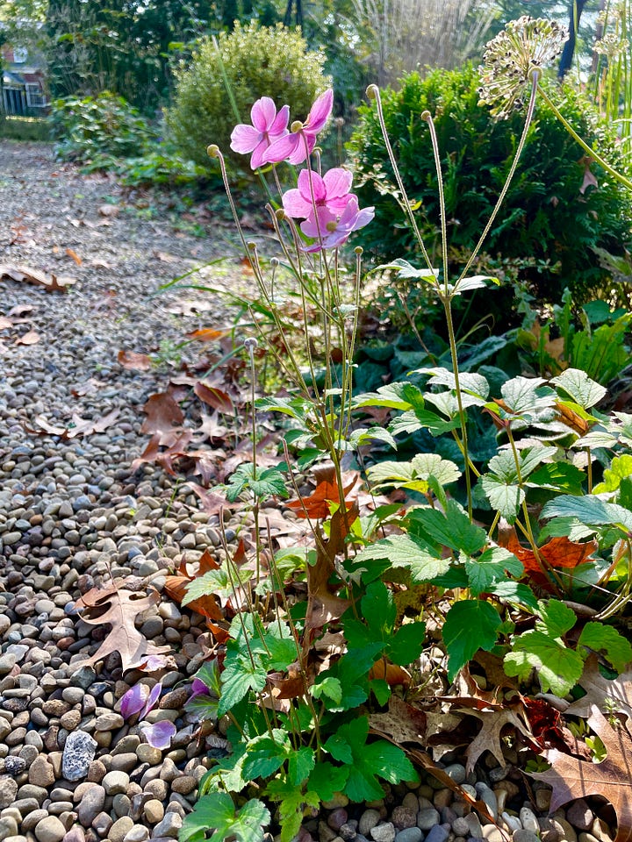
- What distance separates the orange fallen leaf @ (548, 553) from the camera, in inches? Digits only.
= 33.3
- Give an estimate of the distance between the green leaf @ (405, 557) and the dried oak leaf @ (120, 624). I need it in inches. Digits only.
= 13.5
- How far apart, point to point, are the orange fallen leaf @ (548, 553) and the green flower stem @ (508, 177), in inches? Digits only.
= 14.1
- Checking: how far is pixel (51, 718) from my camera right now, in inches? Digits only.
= 33.2
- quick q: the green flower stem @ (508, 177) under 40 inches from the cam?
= Yes.
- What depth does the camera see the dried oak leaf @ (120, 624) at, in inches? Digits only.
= 36.1
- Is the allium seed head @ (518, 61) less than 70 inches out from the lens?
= Yes.
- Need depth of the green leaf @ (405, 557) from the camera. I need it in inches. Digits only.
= 28.8
